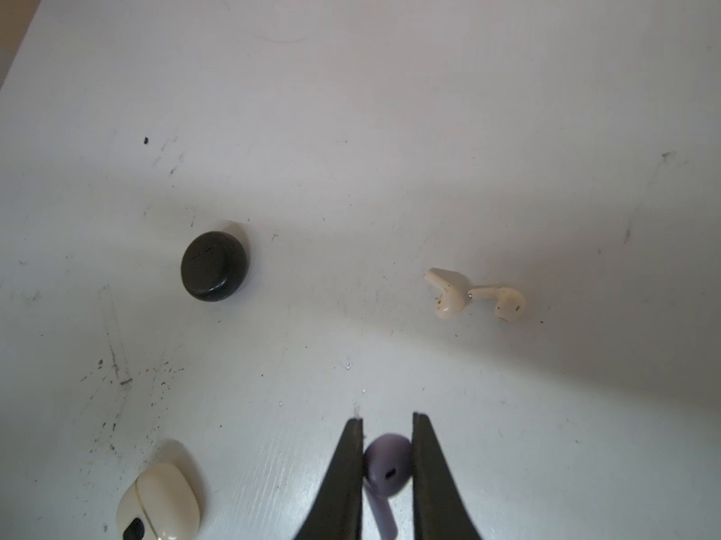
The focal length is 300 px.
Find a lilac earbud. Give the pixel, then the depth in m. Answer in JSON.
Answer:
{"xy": [388, 462], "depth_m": 0.086}

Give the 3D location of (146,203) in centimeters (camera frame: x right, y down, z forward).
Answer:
(-19.1, -5.7, 29.1)

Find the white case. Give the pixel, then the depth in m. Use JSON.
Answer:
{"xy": [158, 500], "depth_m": 0.206}

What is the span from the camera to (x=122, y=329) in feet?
0.890

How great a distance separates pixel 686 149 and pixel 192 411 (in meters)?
0.359

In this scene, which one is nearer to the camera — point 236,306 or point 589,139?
point 589,139

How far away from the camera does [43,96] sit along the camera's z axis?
37.6 centimetres

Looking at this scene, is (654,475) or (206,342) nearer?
(654,475)

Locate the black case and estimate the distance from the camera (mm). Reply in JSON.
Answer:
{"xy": [214, 266], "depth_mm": 228}

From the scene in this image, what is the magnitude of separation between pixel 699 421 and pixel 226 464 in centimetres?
27.6

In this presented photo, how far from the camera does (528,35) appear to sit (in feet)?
0.670

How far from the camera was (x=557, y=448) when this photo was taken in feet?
0.515

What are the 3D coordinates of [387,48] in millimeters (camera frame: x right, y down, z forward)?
(23, -168, 240)

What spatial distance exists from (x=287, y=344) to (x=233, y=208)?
0.117 metres

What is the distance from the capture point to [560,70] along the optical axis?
0.631 ft

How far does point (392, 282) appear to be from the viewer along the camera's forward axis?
203 mm

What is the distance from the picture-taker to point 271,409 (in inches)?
8.46

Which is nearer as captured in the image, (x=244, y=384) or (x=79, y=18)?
(x=244, y=384)

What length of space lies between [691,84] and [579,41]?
0.232 ft

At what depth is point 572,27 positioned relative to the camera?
195mm
